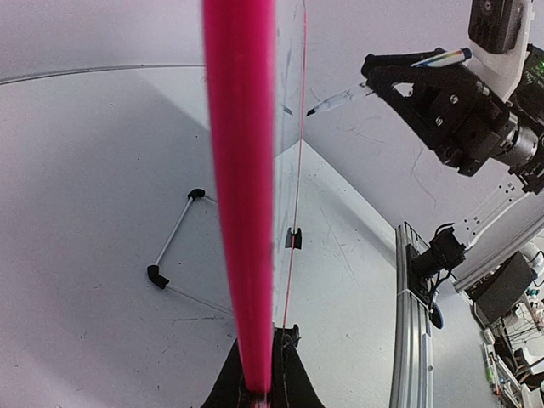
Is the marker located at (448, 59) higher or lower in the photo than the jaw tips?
higher
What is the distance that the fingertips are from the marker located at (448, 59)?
~21.0 cm
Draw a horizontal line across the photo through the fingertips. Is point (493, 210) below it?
no
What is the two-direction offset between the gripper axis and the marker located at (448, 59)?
right: 12.9 cm; up: 10.7 cm
